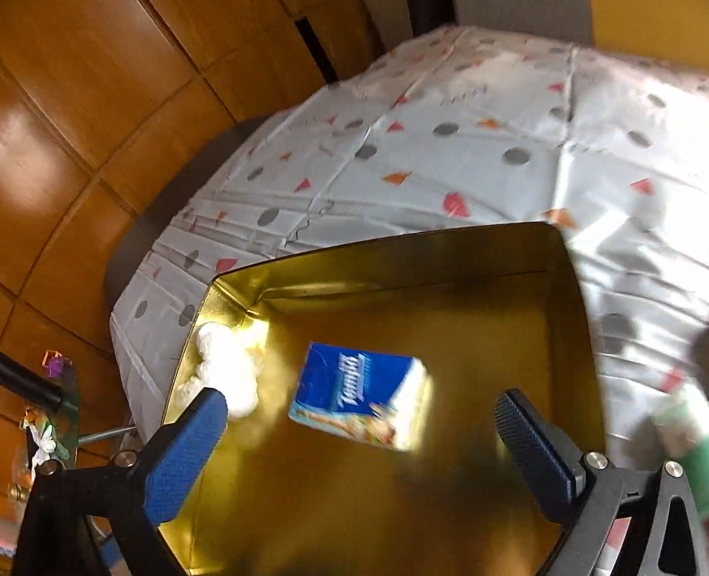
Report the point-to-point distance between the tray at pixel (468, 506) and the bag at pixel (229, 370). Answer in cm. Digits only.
18.3

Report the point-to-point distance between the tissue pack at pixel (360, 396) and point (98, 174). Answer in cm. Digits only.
82.9

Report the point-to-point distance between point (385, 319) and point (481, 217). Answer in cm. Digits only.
11.3

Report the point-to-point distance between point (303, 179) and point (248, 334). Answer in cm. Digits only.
21.2

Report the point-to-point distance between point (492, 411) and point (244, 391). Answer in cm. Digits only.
16.8

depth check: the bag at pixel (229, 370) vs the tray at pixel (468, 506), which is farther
bag

